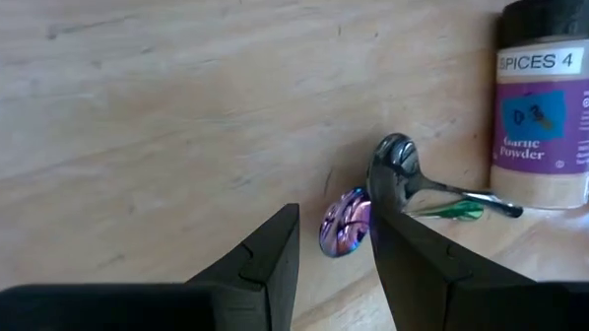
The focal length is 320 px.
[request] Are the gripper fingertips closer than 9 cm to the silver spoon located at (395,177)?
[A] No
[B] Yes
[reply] [B] Yes
